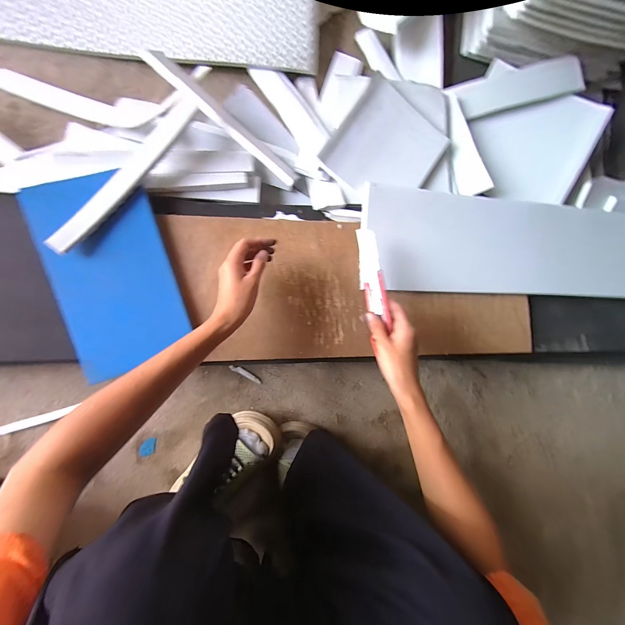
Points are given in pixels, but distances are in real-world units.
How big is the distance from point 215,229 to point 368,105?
31.9 centimetres

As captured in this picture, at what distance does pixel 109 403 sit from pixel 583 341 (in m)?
0.731

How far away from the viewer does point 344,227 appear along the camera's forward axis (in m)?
0.462

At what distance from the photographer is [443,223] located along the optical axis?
0.490 m

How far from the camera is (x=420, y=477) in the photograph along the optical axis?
0.333m

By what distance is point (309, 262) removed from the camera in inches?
17.82

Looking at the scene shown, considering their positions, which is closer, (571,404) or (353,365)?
(353,365)

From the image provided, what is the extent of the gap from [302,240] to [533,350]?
442mm

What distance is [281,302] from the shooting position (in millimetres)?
448

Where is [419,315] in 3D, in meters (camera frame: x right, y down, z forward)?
(0.179, 0.006, 0.466)

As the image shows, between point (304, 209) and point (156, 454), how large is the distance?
501 mm

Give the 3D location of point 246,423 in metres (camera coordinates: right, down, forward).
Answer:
(-0.113, 0.190, 0.476)

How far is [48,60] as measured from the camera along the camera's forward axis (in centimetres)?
46.8

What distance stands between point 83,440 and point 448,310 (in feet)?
1.648

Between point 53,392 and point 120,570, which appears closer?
point 120,570

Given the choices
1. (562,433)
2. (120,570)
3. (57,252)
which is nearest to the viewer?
(120,570)

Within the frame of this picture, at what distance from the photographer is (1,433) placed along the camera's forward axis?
0.455m

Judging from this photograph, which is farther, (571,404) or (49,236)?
(571,404)

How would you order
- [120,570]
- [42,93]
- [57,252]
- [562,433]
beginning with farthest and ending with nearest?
[562,433] → [42,93] → [57,252] → [120,570]

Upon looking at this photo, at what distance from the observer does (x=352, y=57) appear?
1.763 ft

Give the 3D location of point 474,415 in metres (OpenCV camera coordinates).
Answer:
(0.333, 0.212, 0.570)

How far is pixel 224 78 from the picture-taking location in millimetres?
494

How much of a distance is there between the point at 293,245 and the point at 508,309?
393 millimetres
